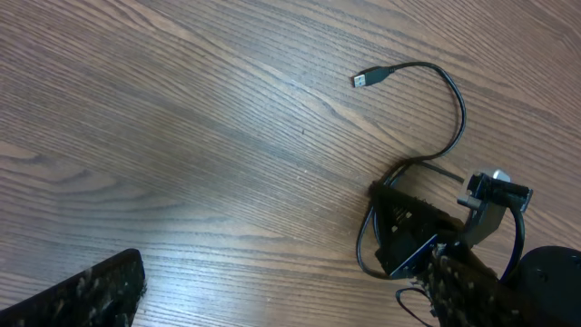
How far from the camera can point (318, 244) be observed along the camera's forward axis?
35.7cm

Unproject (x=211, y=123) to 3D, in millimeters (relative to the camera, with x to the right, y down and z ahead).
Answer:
(-82, -41, 300)

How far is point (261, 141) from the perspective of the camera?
0.32 metres

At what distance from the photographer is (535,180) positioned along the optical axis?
1.370ft

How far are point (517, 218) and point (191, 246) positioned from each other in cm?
30.7

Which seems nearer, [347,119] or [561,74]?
[347,119]

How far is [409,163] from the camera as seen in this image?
36.2 centimetres

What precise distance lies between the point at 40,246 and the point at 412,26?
45.1cm

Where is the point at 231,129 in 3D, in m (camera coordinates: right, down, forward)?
(-0.062, -0.036, 0.306)

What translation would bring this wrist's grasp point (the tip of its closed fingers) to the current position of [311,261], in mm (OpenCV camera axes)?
(26, 85, 264)

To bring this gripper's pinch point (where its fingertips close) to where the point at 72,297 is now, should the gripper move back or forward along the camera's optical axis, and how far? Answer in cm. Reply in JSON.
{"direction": "back", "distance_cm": 3.0}

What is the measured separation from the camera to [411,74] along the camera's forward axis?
341 millimetres

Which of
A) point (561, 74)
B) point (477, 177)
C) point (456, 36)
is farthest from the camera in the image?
point (561, 74)

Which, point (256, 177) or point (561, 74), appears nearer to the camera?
point (256, 177)

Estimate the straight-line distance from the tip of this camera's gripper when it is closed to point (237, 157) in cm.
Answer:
22.9

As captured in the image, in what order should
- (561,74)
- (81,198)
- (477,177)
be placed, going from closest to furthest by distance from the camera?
(477,177), (81,198), (561,74)

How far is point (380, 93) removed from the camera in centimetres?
33.6

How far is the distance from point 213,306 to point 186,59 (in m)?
0.27

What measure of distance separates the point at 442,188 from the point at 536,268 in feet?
0.69

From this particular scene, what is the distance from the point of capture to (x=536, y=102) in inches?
15.40

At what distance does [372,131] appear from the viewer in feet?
1.13

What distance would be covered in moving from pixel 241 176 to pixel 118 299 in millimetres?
238

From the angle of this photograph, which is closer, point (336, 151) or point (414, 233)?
point (414, 233)

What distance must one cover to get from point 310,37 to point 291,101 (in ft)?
0.22

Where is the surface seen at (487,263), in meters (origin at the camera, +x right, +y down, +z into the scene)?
(0.288, 0.146, 0.429)

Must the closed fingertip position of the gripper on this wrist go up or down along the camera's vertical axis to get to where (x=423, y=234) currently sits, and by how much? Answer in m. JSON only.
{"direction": "down", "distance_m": 0.030}

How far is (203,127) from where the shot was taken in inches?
11.78
